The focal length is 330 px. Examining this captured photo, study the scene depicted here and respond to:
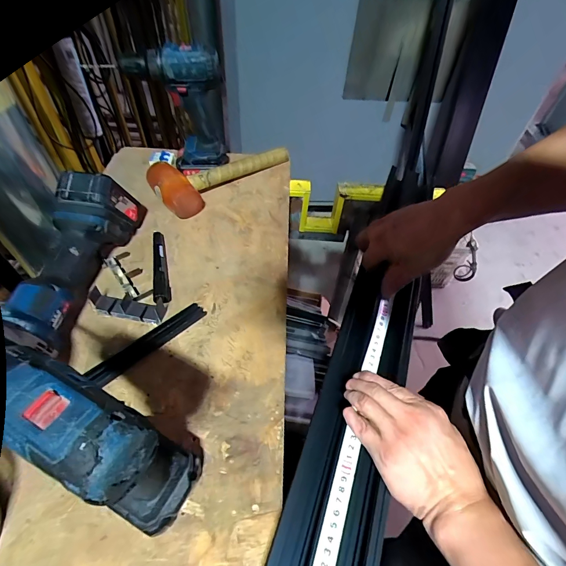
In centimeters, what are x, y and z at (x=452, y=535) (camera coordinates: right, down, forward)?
(13.9, 20.8, 27.5)

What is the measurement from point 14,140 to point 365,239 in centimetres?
51.7

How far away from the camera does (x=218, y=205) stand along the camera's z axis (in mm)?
623

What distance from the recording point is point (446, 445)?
315 millimetres

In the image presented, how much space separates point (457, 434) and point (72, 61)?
1100 millimetres

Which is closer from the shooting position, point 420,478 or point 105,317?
point 420,478

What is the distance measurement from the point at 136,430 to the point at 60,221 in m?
0.402

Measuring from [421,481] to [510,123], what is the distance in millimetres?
1520

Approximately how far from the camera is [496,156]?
1.457 meters

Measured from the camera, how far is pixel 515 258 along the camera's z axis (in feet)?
6.022

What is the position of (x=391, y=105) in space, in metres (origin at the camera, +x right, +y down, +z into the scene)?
(0.435, -0.709, 1.339)

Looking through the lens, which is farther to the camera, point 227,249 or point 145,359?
point 227,249

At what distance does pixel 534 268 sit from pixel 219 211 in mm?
1919

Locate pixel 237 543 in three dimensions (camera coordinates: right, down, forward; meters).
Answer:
(-0.042, 0.243, 0.312)

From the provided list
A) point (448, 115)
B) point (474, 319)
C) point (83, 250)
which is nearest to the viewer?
point (83, 250)

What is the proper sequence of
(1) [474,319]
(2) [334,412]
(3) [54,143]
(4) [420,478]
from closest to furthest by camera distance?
(4) [420,478] → (2) [334,412] → (3) [54,143] → (1) [474,319]

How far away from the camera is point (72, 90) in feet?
2.644

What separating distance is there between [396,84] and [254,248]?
110.8 centimetres

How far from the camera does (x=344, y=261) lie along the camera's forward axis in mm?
848

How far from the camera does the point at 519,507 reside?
0.255 meters

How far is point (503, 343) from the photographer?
1.049 feet

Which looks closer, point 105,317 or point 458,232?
point 458,232

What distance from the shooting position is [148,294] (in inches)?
19.08
